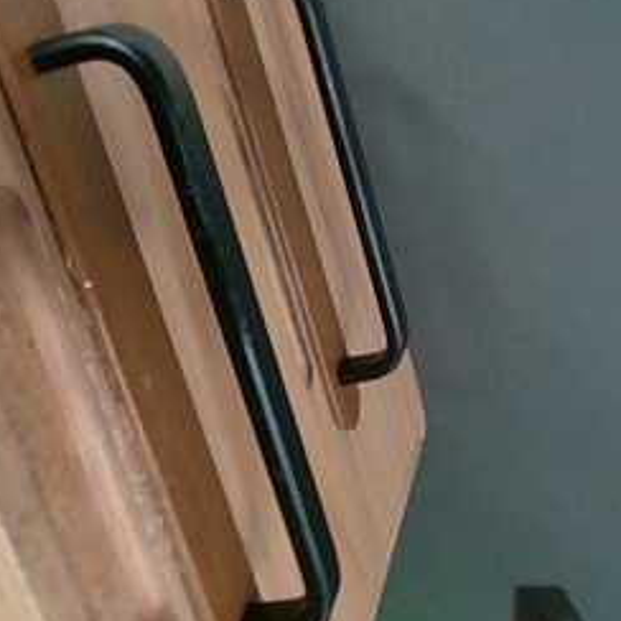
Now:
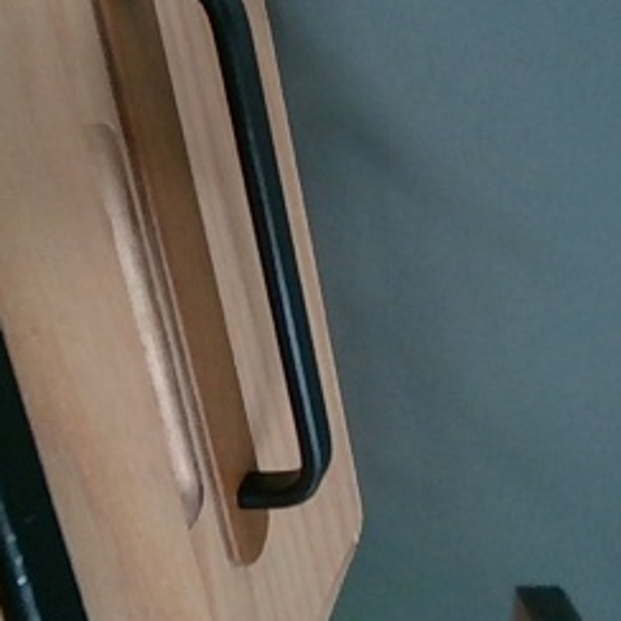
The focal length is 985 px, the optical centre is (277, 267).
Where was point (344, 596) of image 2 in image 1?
[414, 492]
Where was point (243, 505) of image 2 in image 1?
[341, 381]
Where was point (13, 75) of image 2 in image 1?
[168, 46]
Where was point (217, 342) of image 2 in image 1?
[310, 254]
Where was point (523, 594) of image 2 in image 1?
on the gripper
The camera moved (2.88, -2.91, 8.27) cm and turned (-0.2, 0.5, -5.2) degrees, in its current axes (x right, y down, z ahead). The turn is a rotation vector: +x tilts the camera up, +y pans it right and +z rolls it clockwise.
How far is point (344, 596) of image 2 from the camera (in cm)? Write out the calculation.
In image 1: (414, 492)
Lens distortion: small
With the camera's turn undone = (414, 492) rotated by (0.2, -0.5, 5.2) degrees = (384, 499)
Shift in y = 499 - 596 = -97 px
Pixels from centre = 499 - 267 = 232 px
Depth = (focal length * move down - pixels from centre * move ahead) / shift = (985 * (-2.91) - 232 * 8.27) / (-97) = (-2866.35 - 1918.64) / (-97) = -4784.99 / (-97) = 49.3 cm
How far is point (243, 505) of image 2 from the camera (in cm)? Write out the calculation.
In image 1: (341, 381)
Lens distortion: small
With the camera's turn undone = (341, 381) rotated by (0.2, -0.5, 5.2) degrees = (322, 382)
Shift in y = 382 - 505 = -123 px
Pixels from centre = 382 - 267 = 115 px
Depth = (focal length * move down - pixels from centre * move ahead) / shift = (985 * (-2.91) - 115 * 8.27) / (-123) = (-2866.35 - 951.05) / (-123) = -3817.4 / (-123) = 31.0 cm
